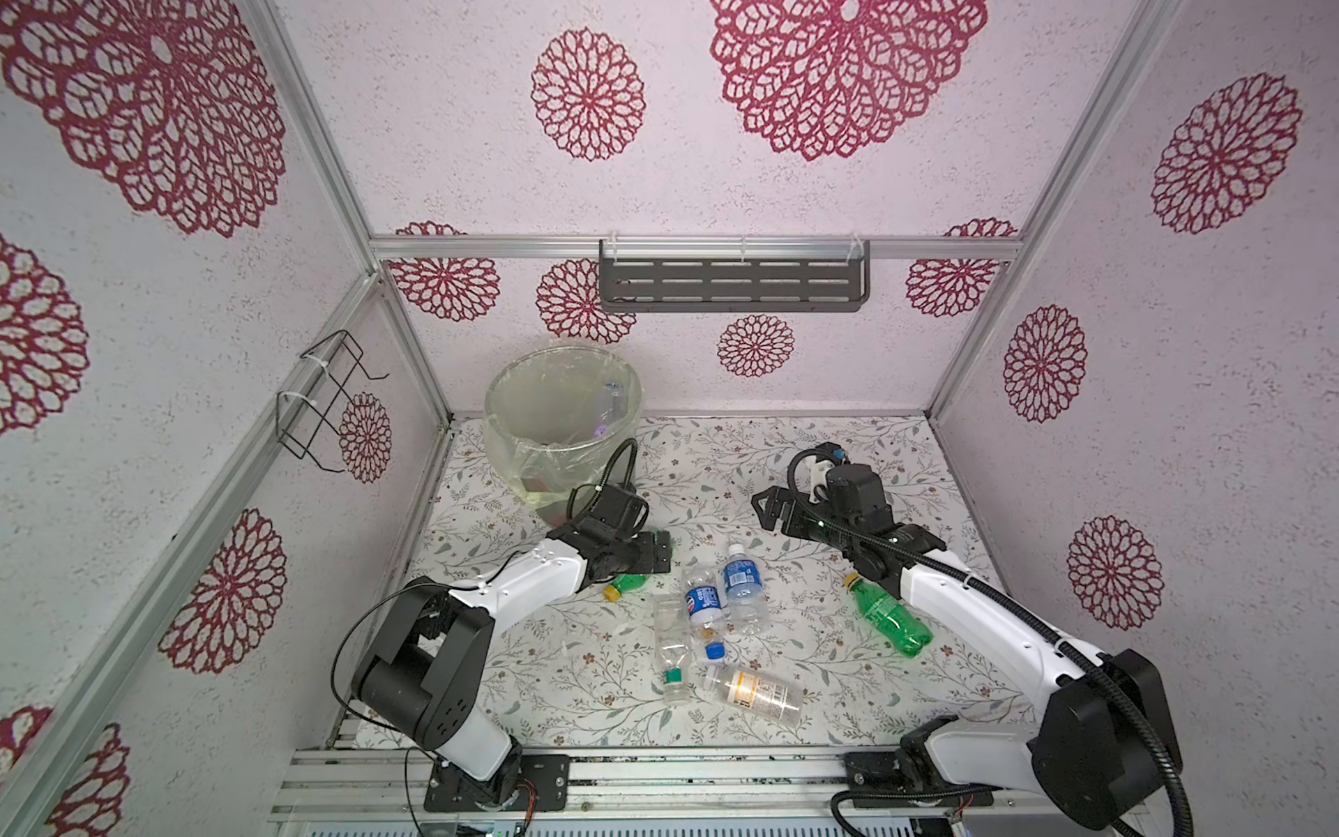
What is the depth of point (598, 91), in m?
0.78
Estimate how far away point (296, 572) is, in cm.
78.7
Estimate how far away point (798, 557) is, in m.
1.00
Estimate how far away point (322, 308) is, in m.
0.85
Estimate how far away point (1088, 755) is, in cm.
40.6
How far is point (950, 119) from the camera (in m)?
0.81
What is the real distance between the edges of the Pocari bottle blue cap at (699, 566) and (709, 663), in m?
0.17
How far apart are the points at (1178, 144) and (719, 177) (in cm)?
62.0
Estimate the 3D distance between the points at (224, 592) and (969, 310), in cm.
134.6
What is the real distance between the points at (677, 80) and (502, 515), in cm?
80.8
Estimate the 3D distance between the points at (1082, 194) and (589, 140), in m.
0.81
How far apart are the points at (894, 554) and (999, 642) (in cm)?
13.3
